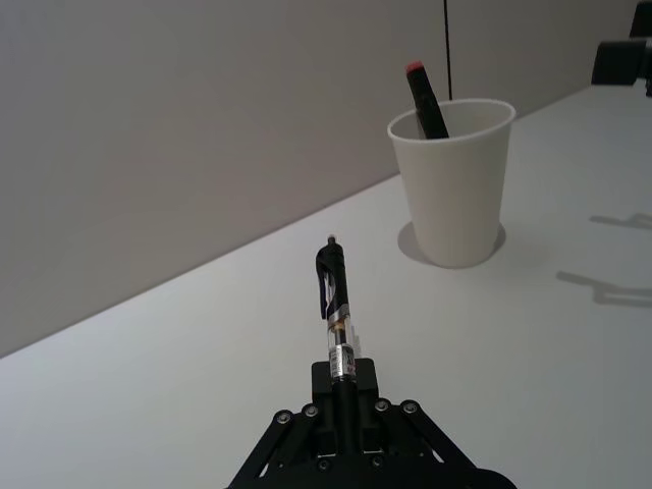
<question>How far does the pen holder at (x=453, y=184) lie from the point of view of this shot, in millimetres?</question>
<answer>Maybe 271 mm.</answer>
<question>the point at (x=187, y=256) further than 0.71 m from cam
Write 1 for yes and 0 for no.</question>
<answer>0</answer>
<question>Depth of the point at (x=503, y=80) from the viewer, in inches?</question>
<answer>20.7 in or so.</answer>
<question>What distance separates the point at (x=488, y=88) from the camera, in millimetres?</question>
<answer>The camera is 516 mm from the point at (x=488, y=88).</answer>
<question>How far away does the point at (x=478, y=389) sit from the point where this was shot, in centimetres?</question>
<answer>Around 22.7 cm.</answer>
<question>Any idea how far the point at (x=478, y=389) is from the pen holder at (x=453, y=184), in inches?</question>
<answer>Estimated: 5.1 in.</answer>
